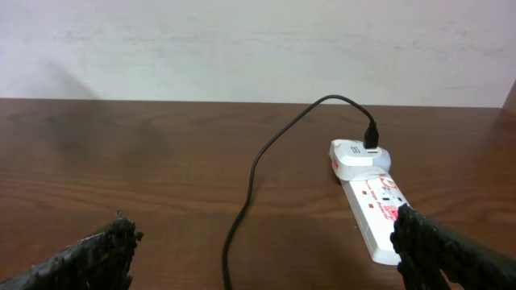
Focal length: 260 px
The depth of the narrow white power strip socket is 12.3 inches.
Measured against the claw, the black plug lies right.
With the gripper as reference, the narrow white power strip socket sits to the right.
